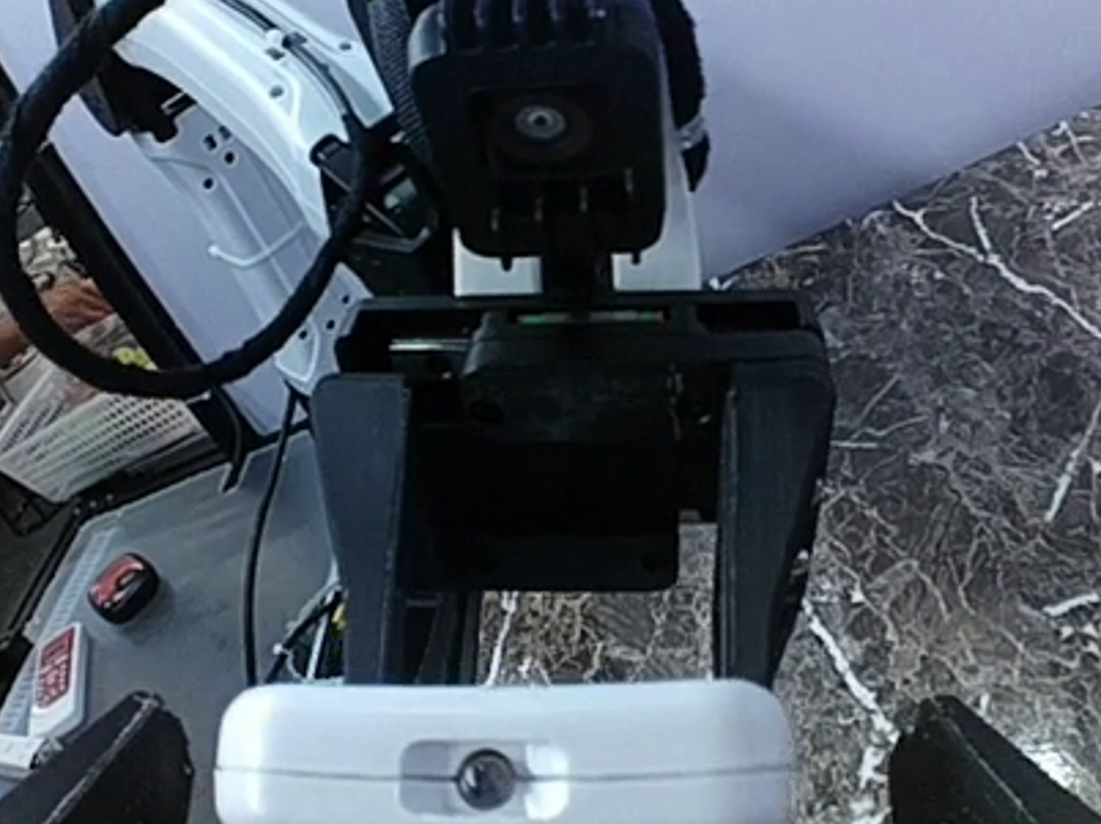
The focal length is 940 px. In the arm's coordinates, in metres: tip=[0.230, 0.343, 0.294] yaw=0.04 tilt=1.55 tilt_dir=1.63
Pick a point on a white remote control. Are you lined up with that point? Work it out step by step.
White remote control: pixel (532, 778)
Going straight down, the gripper lands: below the picture
Error right in the picture ≈ 0.007 m
Error up in the picture ≈ -0.014 m (measured in the arm's xy plane; from this camera angle, the point appears above the landing spot)
Picture right, in the arm's axes = (cos(yaw), sin(yaw)) = (cos(0.04), sin(0.04)) = (0.999, 0.040)
Picture up, in the arm's axes = (-sin(yaw), cos(yaw)) = (-0.040, 0.999)
Move = error right · picture right + error up · picture up = 0.007 · (0.999, 0.040) + (-0.014) · (-0.040, 0.999) = (0.008, -0.014) m
Goal = tip + move = (0.230, 0.343) + (0.008, -0.014) = (0.238, 0.329) m
Distance to move = √(0.008² + (-0.014)²) = 0.016 m
Lined up (within 0.02 m)? 0.016 < 0.02, so yes
